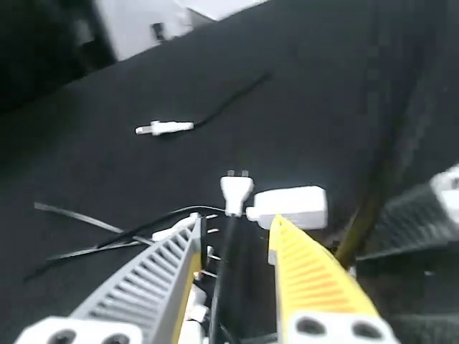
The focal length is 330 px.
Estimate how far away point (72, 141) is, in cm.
35.6
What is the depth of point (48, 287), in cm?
25.1
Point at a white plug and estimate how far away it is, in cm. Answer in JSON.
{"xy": [237, 188], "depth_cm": 27.4}
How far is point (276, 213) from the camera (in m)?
0.24
